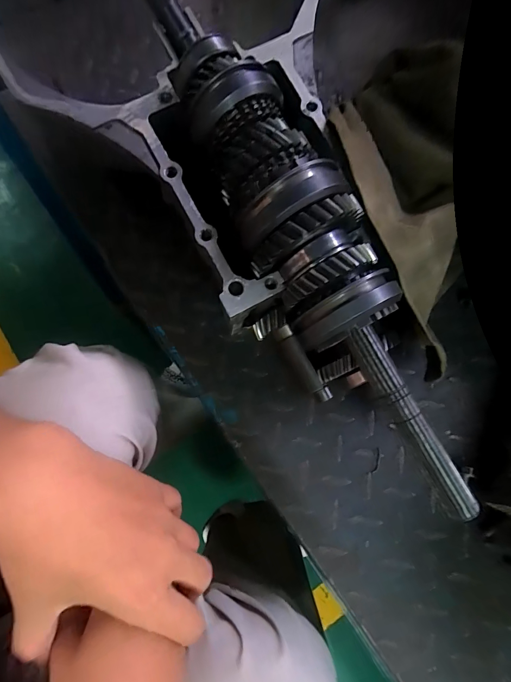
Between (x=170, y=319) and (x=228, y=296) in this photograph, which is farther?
(x=170, y=319)

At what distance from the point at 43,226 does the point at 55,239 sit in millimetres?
101

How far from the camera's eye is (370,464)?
301 millimetres

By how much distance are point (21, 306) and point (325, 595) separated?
4.186 feet

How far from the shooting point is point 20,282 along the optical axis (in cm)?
110.3

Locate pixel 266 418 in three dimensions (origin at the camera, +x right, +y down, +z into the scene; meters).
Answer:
(0.009, 0.074, 0.308)

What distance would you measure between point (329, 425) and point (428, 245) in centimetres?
16.2

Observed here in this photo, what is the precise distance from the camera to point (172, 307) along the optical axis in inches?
13.06

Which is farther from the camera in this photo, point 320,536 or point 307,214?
point 320,536

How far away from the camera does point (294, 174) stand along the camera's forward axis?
21.2cm

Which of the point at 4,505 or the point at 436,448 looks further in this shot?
the point at 436,448

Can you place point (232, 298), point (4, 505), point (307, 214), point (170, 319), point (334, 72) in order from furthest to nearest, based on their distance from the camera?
point (334, 72), point (170, 319), point (232, 298), point (307, 214), point (4, 505)

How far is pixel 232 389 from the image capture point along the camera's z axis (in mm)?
313

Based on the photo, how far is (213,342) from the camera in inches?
12.82

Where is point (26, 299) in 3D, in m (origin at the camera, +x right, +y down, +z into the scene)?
(-0.788, -0.133, 1.120)

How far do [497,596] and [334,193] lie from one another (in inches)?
13.12

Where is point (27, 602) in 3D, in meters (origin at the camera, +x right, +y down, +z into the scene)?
(-0.123, 0.141, 0.161)

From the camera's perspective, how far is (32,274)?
109.3cm

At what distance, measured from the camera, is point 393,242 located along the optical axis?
0.24 meters

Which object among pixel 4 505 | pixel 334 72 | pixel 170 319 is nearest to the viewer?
pixel 4 505

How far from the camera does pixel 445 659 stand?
253mm

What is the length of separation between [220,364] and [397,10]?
0.54 metres

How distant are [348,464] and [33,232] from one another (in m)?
1.32
